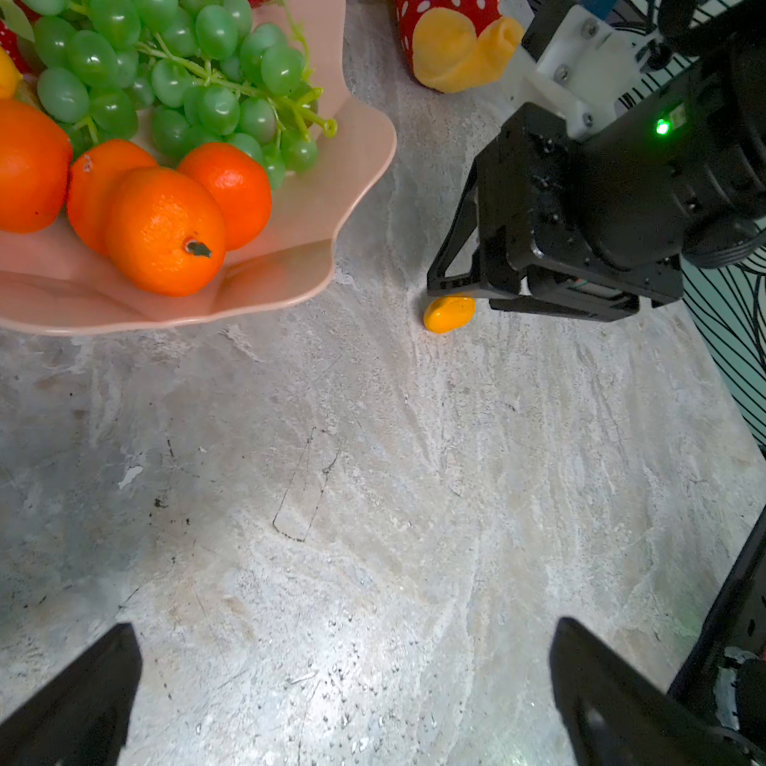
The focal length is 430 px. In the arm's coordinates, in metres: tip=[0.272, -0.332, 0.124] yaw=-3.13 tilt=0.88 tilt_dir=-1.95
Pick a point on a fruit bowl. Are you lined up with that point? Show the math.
Fruit bowl: at (34, 283)
Going straight down, the gripper lands at: (236, 596)
Gap right in the picture ≈ -0.088 m
Gap up in the picture ≈ 0.102 m
Picture right, in the arm's axes = (cos(yaw), sin(yaw)) = (cos(-3.13), sin(-3.13)) = (-1.000, -0.012)
Picture up, in the arm's axes = (-sin(yaw), cos(yaw)) = (0.012, -1.000)
Move = gap right · picture right + gap up · picture up = -0.088 · (-1.000, -0.012) + 0.102 · (0.012, -1.000) = (0.089, -0.101) m
Target = tip + move = (0.272, -0.332) + (0.089, -0.101) = (0.361, -0.433) m
Length of the move = √(0.089² + (-0.101)²) = 0.135 m
Lined up (within 0.02 m)? 0.135 ≥ 0.02, so no
